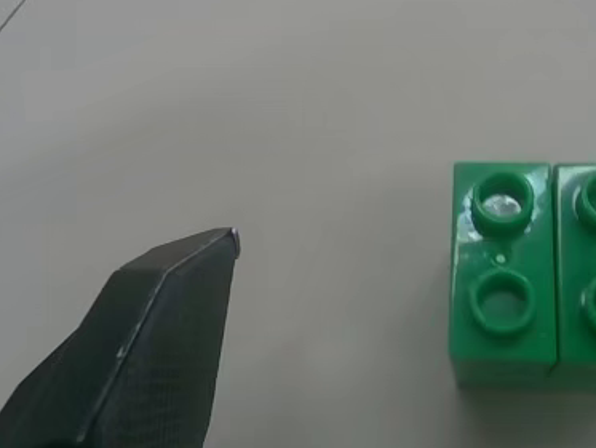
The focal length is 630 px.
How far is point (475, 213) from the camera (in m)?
0.105
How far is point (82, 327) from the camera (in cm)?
6.5
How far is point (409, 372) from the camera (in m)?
0.119
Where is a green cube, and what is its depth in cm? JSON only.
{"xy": [502, 341], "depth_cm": 9.8}
